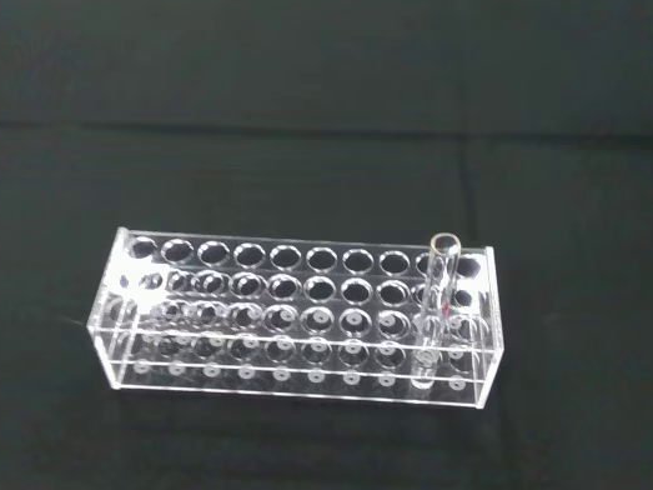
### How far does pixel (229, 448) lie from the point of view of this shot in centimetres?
49.4 cm

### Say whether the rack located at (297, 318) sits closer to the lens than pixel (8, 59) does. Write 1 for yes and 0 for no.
1

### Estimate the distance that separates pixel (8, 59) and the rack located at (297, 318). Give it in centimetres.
44.1 cm

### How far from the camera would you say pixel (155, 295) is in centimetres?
53.0 cm

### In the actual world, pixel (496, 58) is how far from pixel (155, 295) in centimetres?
44.2 cm

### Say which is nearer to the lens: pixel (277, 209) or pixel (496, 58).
pixel (277, 209)

